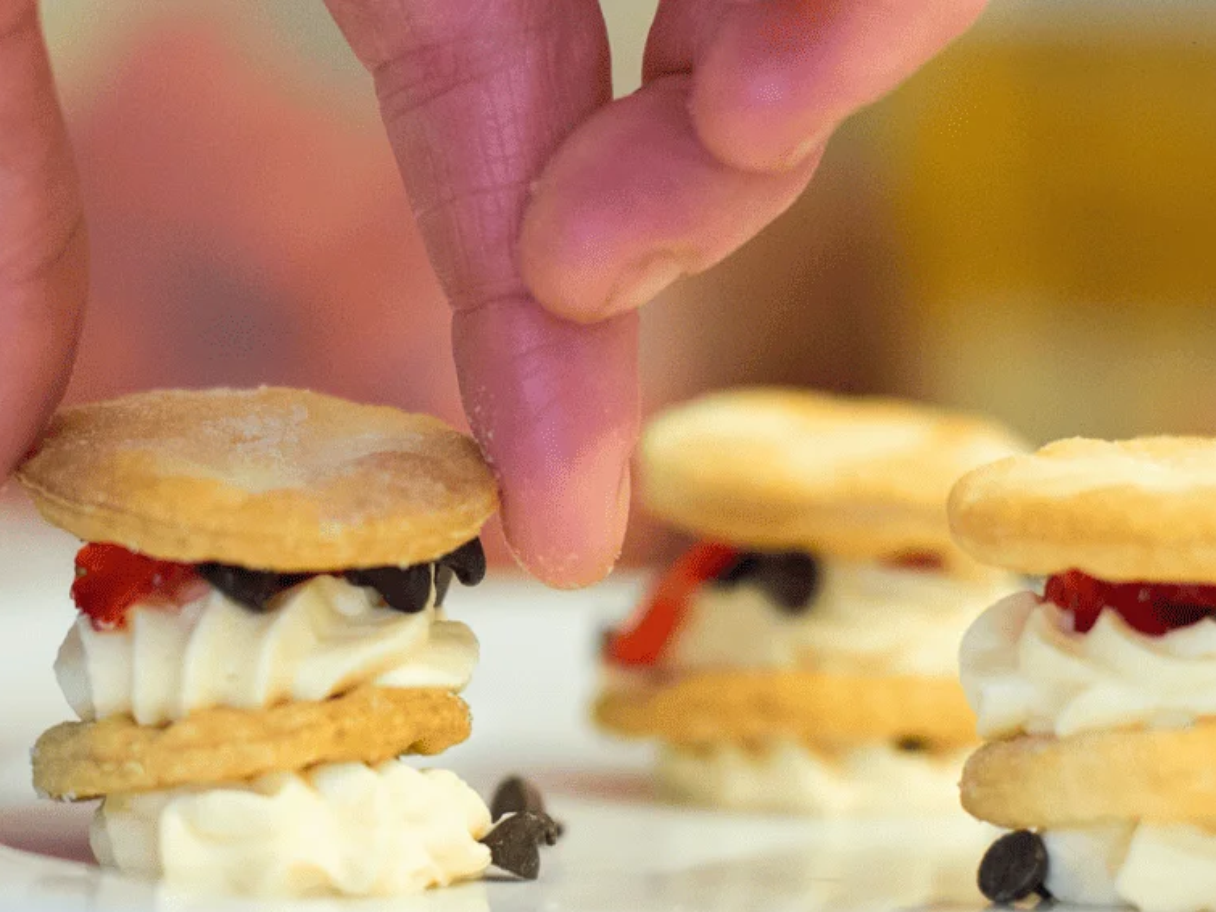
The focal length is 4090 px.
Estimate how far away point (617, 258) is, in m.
0.36
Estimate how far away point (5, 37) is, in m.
0.37
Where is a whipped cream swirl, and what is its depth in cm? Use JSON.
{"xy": [1197, 663], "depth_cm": 38.8}
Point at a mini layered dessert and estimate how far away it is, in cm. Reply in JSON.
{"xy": [272, 645], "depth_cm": 39.4}
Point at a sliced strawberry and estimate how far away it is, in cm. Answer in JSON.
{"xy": [1149, 601], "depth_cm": 39.6}
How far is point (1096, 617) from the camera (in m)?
0.40
